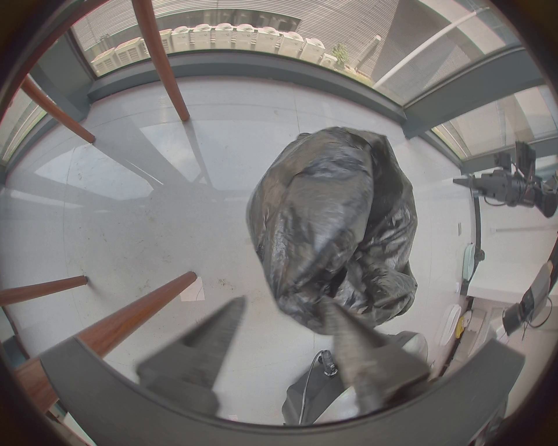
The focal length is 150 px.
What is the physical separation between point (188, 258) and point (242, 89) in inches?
19.45

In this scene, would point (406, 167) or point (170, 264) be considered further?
point (406, 167)

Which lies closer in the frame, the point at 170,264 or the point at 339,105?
the point at 170,264

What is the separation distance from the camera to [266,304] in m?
0.358

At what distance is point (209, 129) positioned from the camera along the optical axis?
32.9cm

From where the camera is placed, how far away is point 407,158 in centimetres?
54.9

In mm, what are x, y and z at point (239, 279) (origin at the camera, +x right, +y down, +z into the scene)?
(-94, 135, 344)

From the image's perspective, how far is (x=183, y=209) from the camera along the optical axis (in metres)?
0.314

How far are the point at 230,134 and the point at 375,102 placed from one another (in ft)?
1.971

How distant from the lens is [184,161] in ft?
1.026

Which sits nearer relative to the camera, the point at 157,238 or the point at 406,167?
the point at 157,238

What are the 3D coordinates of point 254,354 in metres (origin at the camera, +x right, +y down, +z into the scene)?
(-0.067, 0.364, 0.334)

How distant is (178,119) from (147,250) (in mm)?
344

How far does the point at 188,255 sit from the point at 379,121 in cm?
85.1

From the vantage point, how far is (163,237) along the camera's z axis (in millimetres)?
299

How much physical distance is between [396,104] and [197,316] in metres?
1.135

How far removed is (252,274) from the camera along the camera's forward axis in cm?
35.3

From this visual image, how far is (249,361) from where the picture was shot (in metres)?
0.330

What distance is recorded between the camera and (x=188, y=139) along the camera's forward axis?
0.314 m

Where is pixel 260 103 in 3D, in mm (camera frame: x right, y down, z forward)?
(-52, -350, 369)

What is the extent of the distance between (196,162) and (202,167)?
20 millimetres
